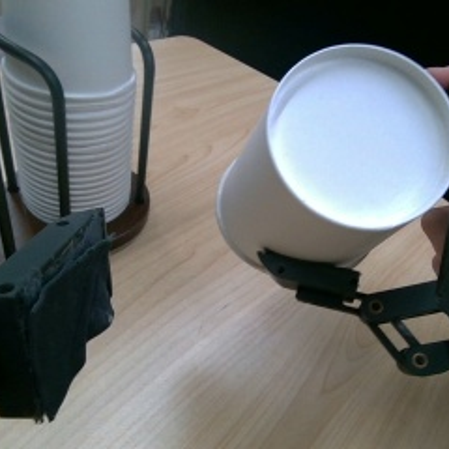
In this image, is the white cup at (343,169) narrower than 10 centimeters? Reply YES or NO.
YES.
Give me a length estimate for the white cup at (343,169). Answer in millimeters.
72 millimeters.
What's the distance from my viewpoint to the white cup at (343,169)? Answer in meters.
0.112 meters.
